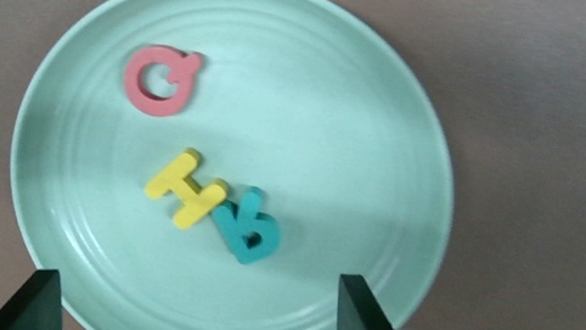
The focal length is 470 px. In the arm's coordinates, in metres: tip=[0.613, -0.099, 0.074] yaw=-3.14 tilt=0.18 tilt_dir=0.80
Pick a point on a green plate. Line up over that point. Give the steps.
Green plate: pixel (305, 110)
Going straight down, the gripper lands at: (225, 219)
Error right in the picture ≈ 0.037 m
Error up in the picture ≈ 0.053 m
Picture right, in the arm's axes = (cos(yaw), sin(yaw)) = (cos(-3.14), sin(-3.14)) = (-1.000, -0.002)
Picture up, in the arm's axes = (-sin(yaw), cos(yaw)) = (0.002, -1.000)
Move = error right × picture right + error up × picture up = 0.037 × (-1.000, -0.002) + 0.053 × (0.002, -1.000) = (-0.037, -0.053) m
Goal = tip + move = (0.613, -0.099) + (-0.037, -0.053) = (0.576, -0.152) m
Distance to move = √((-0.037)² + (-0.053)²) = 0.065 m
Lined up to begin with (within 0.02 m)? 0.065 ≥ 0.02, so no
